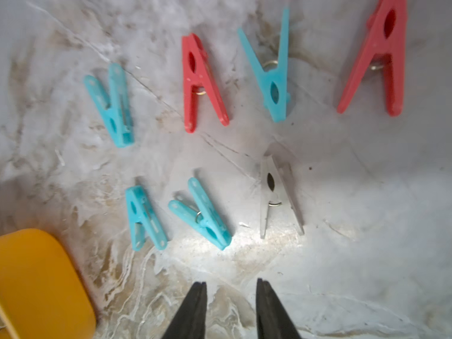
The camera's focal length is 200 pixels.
Is the red peg @ column 383, row 45 further left than the gripper is? Reply YES or NO.
=> NO
With depth held fixed, what translation aligns the gripper with the edge-up teal clothespin @ column 111, row 107? I need it in centimeters. Leave out the unit. Positive means right and up.
=> [-9.1, 6.5]
The edge-up teal clothespin @ column 111, row 107: how far in front of the fingers, along the direction the hand points? I need it in centimeters. Leave out the unit.
=> 9.3
Along the approach direction, how far must the gripper still advance to reach the red peg @ column 383, row 45? I need it in centimeters. Leave out the unit.
=> 5.5
